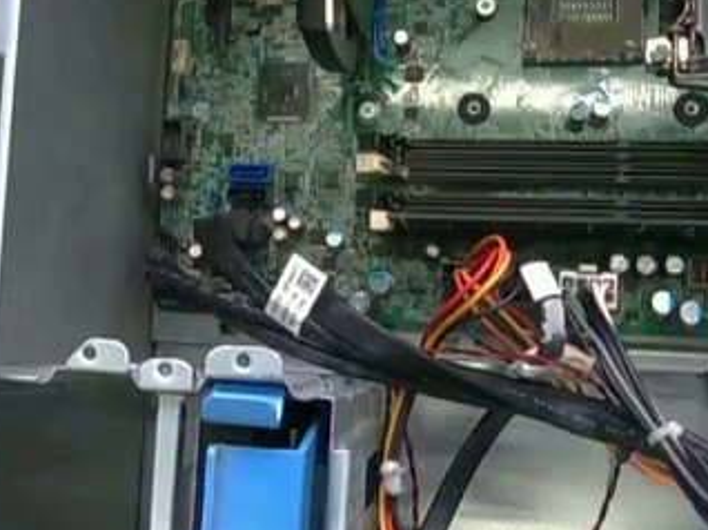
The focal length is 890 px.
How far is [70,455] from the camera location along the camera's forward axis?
284mm

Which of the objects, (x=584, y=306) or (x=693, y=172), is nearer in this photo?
(x=584, y=306)

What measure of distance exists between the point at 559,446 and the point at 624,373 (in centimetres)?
7.8

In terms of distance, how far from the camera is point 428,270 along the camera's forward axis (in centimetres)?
32.6

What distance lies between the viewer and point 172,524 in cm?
19.3

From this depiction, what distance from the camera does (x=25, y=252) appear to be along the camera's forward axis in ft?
0.763

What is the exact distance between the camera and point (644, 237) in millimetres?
306

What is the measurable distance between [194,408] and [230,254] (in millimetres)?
88

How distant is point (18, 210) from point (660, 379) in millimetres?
226

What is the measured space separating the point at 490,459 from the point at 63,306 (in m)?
0.169

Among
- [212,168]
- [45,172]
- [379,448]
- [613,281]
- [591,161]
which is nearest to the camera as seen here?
[45,172]

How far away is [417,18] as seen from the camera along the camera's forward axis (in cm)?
33.7

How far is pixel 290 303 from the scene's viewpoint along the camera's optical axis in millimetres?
261

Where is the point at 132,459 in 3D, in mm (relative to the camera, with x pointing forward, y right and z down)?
(339, -87, 76)

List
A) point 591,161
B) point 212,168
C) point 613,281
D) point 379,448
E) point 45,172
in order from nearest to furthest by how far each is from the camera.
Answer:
1. point 45,172
2. point 379,448
3. point 613,281
4. point 591,161
5. point 212,168

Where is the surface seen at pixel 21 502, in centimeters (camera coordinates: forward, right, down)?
(25.1, -9.8, 7.0)

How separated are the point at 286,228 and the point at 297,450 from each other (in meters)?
0.152

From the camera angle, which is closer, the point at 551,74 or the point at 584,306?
the point at 584,306

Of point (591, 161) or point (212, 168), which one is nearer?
point (591, 161)

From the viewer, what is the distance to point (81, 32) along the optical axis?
26.7 cm

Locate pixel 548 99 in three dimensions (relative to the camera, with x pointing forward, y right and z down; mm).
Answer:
(327, 70, -60)

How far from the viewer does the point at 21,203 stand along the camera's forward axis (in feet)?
0.759

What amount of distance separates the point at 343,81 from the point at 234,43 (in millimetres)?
46
